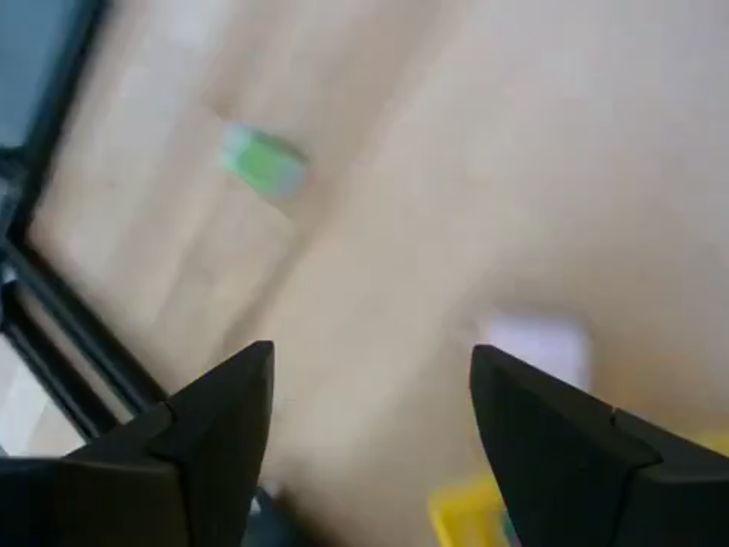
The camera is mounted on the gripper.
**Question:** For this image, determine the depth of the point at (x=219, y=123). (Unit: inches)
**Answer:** Roughly 12.5 in.

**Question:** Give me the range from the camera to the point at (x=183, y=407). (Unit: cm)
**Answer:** Roughly 7.0 cm from the viewpoint.

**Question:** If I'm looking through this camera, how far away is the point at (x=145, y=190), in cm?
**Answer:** It's roughly 34.7 cm from the lens.

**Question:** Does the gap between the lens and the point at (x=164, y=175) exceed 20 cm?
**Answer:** yes

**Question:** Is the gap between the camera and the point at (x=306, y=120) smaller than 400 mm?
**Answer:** yes

